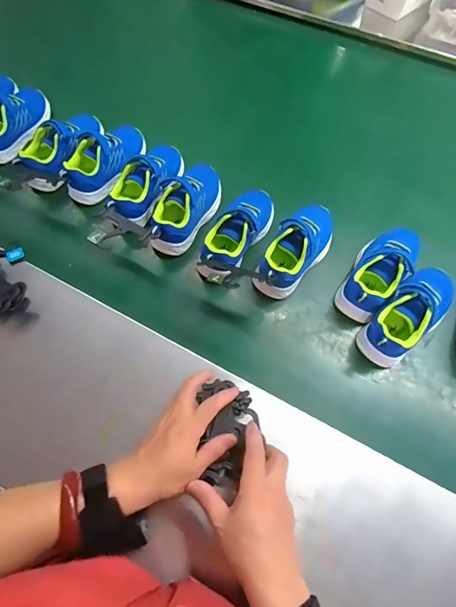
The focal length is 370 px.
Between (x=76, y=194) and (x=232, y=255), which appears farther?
(x=76, y=194)

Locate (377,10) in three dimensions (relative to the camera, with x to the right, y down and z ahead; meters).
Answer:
(0.328, -0.645, 0.838)

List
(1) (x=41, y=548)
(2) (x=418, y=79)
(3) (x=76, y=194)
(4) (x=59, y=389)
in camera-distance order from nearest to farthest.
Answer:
(1) (x=41, y=548) < (4) (x=59, y=389) < (3) (x=76, y=194) < (2) (x=418, y=79)

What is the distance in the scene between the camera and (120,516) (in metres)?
0.347

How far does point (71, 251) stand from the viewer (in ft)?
1.848

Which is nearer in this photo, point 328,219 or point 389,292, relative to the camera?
point 389,292

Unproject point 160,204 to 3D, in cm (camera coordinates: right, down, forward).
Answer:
(-10.1, -15.0, 56.1)

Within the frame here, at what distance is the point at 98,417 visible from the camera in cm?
55.3

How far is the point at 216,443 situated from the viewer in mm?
391

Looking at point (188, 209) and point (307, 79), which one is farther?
point (307, 79)

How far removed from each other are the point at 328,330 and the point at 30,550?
41.4cm

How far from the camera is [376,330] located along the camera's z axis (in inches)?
18.50

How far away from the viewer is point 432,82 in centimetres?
79.3

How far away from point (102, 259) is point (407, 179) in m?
0.516

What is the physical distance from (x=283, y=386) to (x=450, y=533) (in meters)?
0.252

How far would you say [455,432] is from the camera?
478 millimetres

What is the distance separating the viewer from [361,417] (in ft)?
1.631

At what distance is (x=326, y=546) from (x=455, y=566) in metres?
0.141

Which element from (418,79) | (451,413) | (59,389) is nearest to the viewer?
(451,413)

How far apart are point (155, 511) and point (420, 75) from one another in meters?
0.938

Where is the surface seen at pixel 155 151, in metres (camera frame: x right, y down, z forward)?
(-0.119, -0.249, 0.612)

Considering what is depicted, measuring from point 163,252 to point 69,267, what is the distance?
5.69 inches

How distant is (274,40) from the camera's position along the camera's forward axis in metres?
0.860
